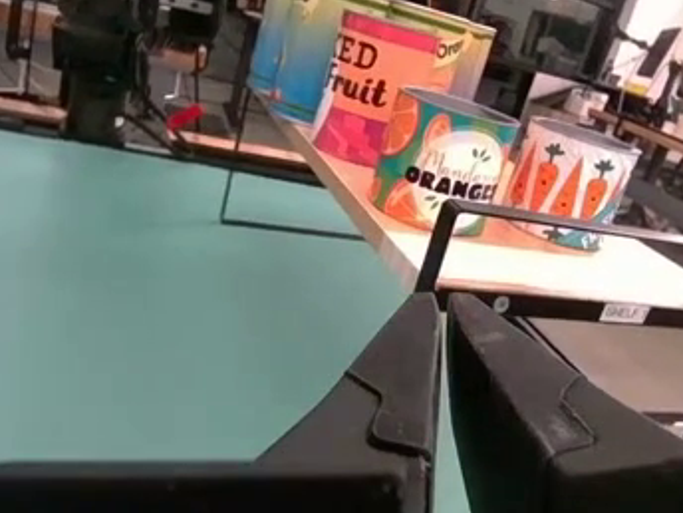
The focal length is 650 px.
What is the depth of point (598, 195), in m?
0.366
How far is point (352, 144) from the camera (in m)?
0.405
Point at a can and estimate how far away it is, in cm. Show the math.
Position in the image: (447, 136)
Edges: (383, 144), (498, 182)
Span in pixels = √((498 - 383)² + (182 - 144)²) = 121 px
True span ≈ 6.3 cm
Depth = focal length · true span / span in pixels = 650 · 6.3 / 121 = 33.8 cm
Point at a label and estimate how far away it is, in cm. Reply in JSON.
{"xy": [620, 313], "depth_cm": 31.1}
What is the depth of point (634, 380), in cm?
224.5
